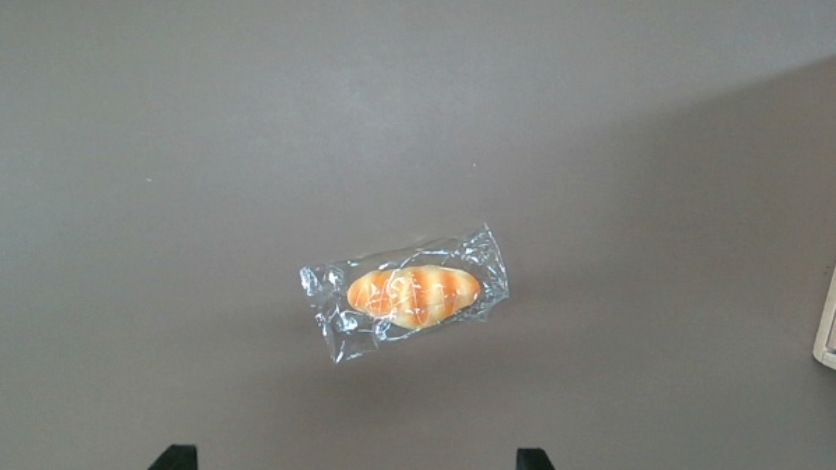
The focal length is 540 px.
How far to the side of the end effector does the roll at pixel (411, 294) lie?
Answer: Right by 3.2 centimetres
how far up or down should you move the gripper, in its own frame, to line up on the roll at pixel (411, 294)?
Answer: Down by 4.8 centimetres
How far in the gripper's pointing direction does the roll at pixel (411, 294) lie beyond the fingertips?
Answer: Approx. 36.8 centimetres
